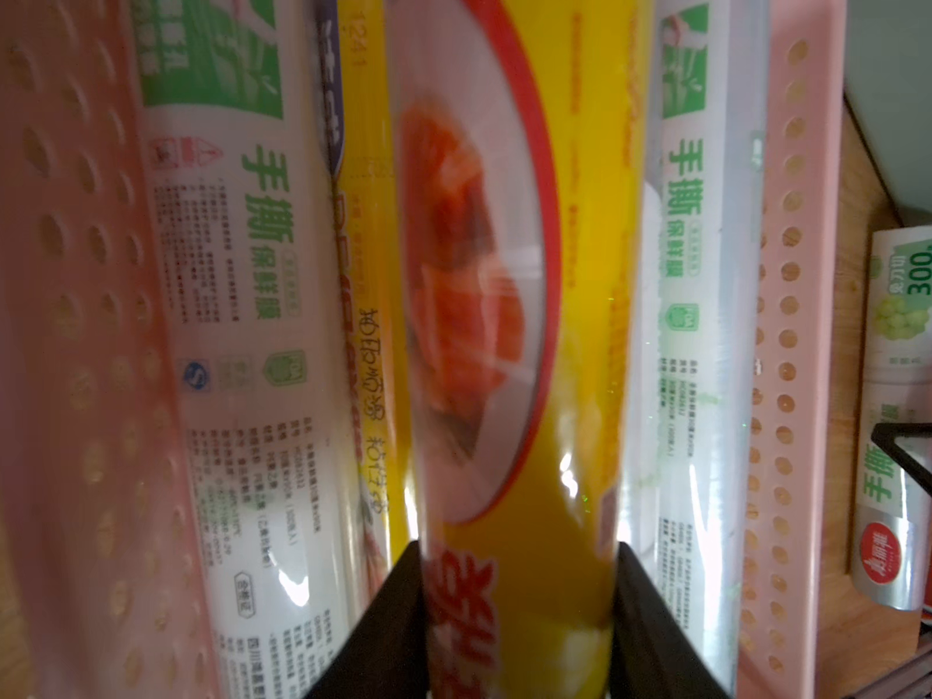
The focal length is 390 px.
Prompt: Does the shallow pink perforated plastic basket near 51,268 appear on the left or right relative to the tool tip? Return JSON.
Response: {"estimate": "left"}

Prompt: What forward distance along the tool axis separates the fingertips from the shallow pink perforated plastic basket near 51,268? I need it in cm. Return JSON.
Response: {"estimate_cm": 1.6}

